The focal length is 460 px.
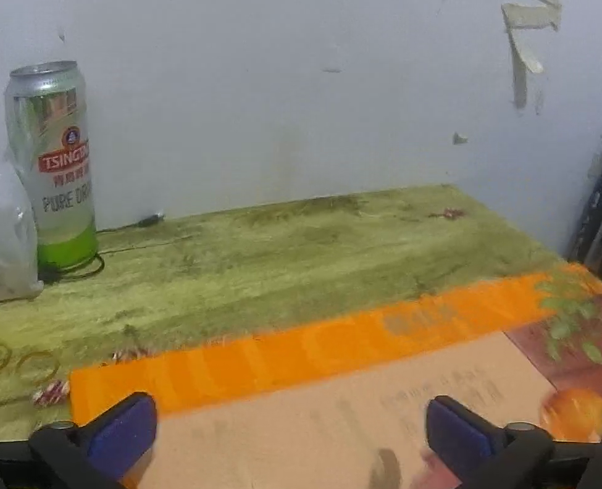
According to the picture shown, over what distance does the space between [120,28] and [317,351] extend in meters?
0.304

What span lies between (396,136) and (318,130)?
11.1cm

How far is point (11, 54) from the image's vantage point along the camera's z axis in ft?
0.978

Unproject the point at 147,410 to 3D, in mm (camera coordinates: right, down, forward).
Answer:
(-46, 48, 126)

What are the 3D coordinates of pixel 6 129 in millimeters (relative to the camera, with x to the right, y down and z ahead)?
(-227, -96, 302)

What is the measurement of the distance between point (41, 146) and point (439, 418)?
0.311m

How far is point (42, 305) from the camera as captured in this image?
0.317 m

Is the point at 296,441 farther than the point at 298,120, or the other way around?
the point at 298,120

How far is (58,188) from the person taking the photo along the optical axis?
31.6cm

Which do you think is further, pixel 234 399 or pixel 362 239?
pixel 362 239

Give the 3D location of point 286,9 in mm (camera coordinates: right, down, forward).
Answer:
(-12, -223, 400)

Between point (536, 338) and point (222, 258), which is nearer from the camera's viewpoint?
point (536, 338)

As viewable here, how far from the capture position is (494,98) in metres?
0.590

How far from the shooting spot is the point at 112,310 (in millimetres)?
323

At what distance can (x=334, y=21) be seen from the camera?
0.429m

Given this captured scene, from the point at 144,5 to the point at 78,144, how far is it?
0.132 m

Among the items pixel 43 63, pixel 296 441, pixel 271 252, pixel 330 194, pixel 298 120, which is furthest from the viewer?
pixel 330 194

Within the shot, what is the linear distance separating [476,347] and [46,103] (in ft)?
1.072

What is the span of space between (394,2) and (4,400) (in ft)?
1.653

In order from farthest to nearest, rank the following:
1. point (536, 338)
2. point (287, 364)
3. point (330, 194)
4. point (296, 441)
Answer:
1. point (330, 194)
2. point (536, 338)
3. point (287, 364)
4. point (296, 441)

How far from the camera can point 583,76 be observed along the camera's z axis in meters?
0.672

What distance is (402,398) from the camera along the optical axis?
20.6 centimetres

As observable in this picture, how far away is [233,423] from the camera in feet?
0.596
